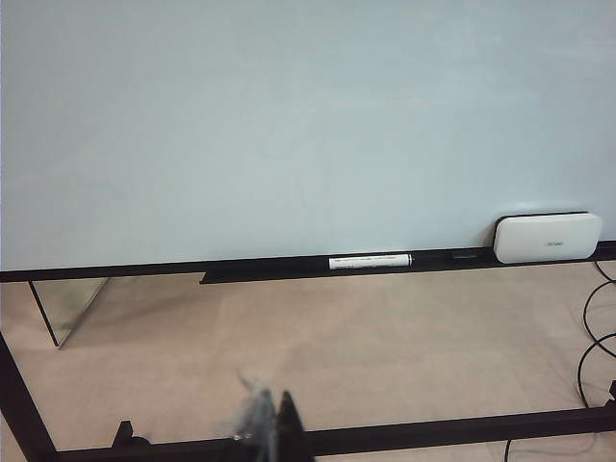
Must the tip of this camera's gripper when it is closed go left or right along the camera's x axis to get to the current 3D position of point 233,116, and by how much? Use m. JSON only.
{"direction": "left", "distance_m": 0.083}

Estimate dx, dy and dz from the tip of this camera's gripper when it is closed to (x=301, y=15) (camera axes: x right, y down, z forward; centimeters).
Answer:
(-0.6, -25.7, 35.0)

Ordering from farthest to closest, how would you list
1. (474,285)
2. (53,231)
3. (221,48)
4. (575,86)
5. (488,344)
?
(474,285)
(488,344)
(53,231)
(575,86)
(221,48)

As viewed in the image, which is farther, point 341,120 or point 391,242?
point 391,242

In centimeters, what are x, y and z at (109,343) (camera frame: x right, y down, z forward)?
(-71.1, 38.2, 150.9)

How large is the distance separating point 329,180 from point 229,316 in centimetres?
118.6

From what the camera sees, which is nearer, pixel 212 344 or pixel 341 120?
pixel 341 120

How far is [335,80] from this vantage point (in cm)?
47.6

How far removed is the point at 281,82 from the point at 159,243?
0.832 feet

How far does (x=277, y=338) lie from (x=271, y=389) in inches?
8.68

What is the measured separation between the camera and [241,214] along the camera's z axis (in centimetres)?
54.4

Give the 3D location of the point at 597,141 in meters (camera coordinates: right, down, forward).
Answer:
(0.336, -0.108, 0.525)

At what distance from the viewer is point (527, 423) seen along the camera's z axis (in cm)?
74.8

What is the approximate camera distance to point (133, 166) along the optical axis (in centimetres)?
50.9

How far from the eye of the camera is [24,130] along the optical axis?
0.483 m

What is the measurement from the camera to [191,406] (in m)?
1.247

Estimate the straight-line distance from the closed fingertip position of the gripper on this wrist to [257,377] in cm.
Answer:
130.9

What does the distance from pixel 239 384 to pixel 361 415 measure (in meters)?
0.375

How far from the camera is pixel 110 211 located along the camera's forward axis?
1.747 feet

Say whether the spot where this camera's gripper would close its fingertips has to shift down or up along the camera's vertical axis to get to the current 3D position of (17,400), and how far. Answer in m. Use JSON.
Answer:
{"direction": "down", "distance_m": 0.210}

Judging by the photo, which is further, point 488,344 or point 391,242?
point 488,344

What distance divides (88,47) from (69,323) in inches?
56.90

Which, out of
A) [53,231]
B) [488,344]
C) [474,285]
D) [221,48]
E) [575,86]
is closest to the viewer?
[221,48]

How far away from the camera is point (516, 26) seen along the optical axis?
18.12 inches

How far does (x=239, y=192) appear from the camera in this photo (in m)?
0.531

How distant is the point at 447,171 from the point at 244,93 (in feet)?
0.838

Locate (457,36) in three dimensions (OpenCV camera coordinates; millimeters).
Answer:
(149, -206, 462)
